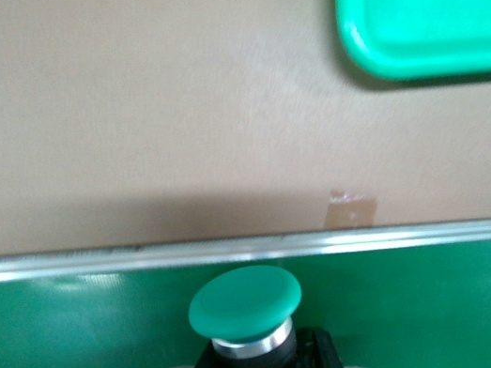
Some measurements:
1. What width must the gripper clear to close on the green-capped button at pixel (243, 303), in inches?
1.6in
2. Checking: how far is the green tray at pixel (402, 36) from my camera right now, in inches?
7.9in
3. distance from camera to the green-capped button at pixel (243, 303), in inches?
5.0in
